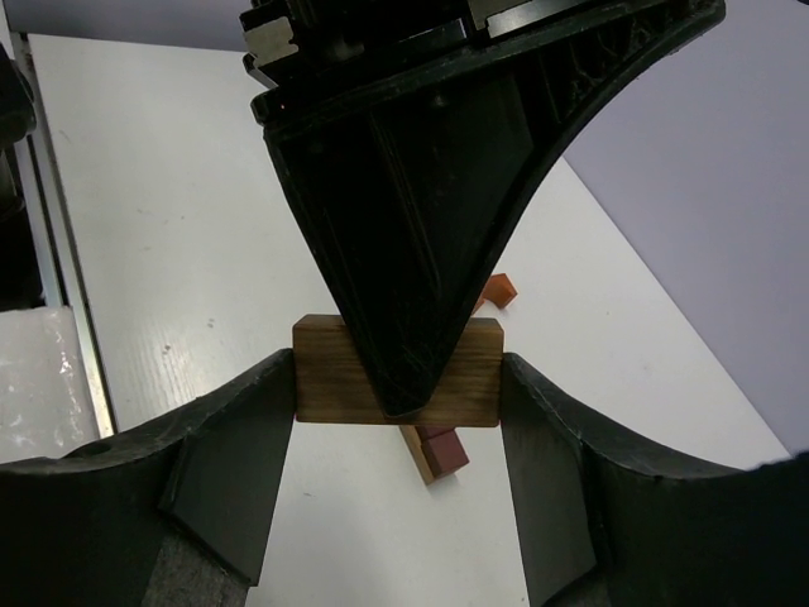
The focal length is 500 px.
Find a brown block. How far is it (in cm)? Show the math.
Location: (445, 454)
Endpoints: (437, 437), (452, 472)
Size in the image = √((452 − 437)² + (472 − 437)²) = 38 px
Real size ≈ 3.0 cm
Distance = focal length × real size / size in the image = 500 × 3.0 / 38 = 39.5 cm
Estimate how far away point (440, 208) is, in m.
0.12
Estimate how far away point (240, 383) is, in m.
0.11
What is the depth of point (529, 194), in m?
0.12
